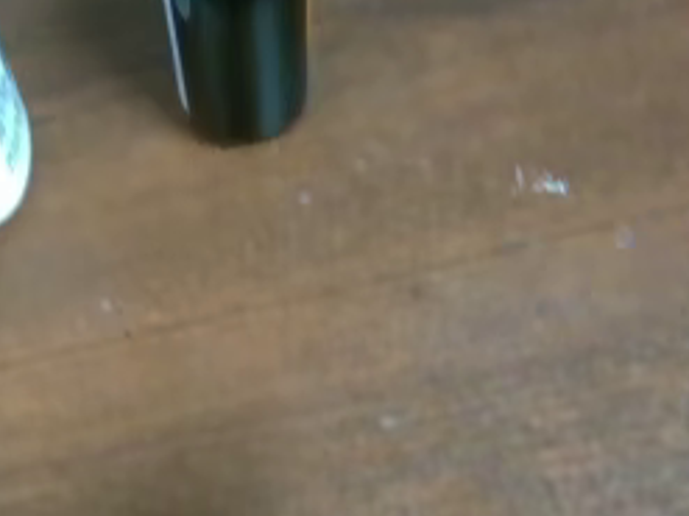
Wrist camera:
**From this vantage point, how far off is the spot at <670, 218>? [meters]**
Maybe 0.228 m.

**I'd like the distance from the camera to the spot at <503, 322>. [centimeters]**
I'd say 21.2 cm.

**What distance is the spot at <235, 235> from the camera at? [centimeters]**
Around 22.1 cm.

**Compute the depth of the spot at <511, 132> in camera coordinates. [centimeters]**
I'd estimate 24.0 cm.

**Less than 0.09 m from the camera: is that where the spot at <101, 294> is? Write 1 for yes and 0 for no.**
0

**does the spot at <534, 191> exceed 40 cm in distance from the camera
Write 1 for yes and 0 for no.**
0

